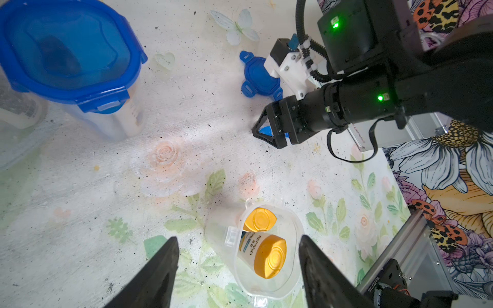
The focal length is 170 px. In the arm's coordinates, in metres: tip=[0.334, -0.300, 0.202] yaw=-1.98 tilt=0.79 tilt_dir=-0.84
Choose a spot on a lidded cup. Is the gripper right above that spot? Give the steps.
Lidded cup: at (68, 54)
Going straight down, the gripper lands at: (192, 212)
Gap right in the picture ≈ -0.114 m
Gap up in the picture ≈ 0.120 m
Picture right, in the arm's axes = (cos(yaw), sin(yaw)) = (cos(-1.98), sin(-1.98)) = (-0.398, -0.917)
Picture up, in the arm's axes = (-sin(yaw), cos(yaw)) = (0.917, -0.398)
Move = gap right × picture right + gap up × picture up = -0.114 × (-0.398, -0.917) + 0.120 × (0.917, -0.398) = (0.155, 0.057) m
New position = tip + move = (0.334, -0.300) + (0.155, 0.057) = (0.489, -0.243) m
Distance to move = √(0.155² + 0.057²) = 0.165 m
Lined up (within 0.02 m)? 0.165 ≥ 0.02, so no
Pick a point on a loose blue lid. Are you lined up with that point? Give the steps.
Loose blue lid: at (260, 77)
Going straight down, the gripper lands at: (192, 212)
Gap right in the picture ≈ 0.129 m
Gap up in the picture ≈ 0.258 m
Picture right, in the arm's axes = (cos(yaw), sin(yaw)) = (cos(-1.98), sin(-1.98)) = (-0.398, -0.917)
Picture up, in the arm's axes = (-sin(yaw), cos(yaw)) = (0.917, -0.398)
Move = gap right × picture right + gap up × picture up = 0.129 × (-0.398, -0.917) + 0.258 × (0.917, -0.398) = (0.185, -0.221) m
New position = tip + move = (0.334, -0.300) + (0.185, -0.221) = (0.519, -0.521) m
Distance to move = √(0.185² + (-0.221)²) = 0.288 m
Lined up (within 0.02 m)? 0.288 ≥ 0.02, so no
